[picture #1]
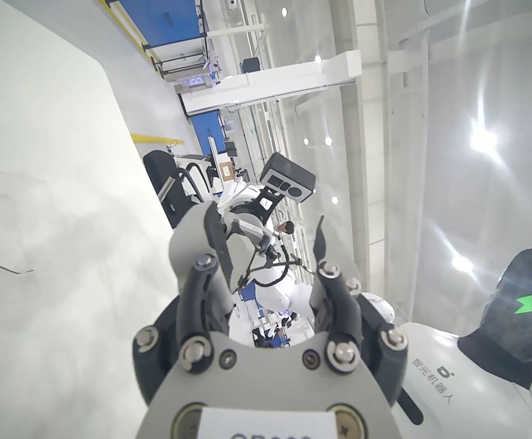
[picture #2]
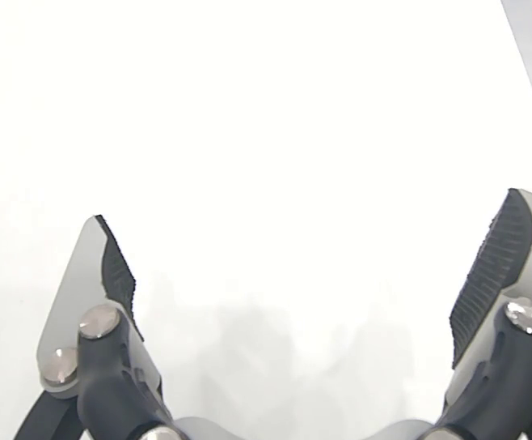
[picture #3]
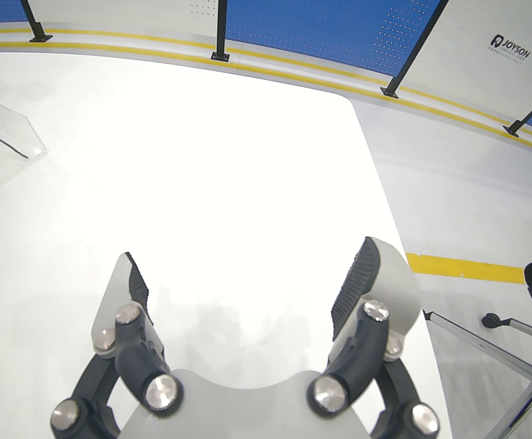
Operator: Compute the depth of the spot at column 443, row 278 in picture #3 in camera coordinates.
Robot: It's roughly 1.198 meters from the lens.
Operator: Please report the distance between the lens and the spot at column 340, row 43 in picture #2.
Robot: Looks like 0.279 meters.
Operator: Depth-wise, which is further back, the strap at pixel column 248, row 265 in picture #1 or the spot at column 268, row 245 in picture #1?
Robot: It's the spot at column 268, row 245 in picture #1.
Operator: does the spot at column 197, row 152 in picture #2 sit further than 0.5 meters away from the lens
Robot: No
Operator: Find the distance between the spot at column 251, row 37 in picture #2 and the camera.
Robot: Around 0.277 meters.
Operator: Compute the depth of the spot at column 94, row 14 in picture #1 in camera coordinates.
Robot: The camera is 1.734 meters from the spot at column 94, row 14 in picture #1.
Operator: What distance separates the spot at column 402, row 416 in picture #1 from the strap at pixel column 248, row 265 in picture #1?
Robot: Roughly 0.380 meters.
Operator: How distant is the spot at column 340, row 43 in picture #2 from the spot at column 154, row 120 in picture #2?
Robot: I get 0.147 meters.
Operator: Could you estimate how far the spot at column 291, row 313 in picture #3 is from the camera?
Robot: Roughly 0.188 meters.
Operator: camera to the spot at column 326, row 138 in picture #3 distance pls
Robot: Around 0.343 meters.
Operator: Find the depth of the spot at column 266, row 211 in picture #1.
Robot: I'd estimate 0.310 meters.
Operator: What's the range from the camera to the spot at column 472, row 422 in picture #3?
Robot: Somewhere near 0.866 meters.
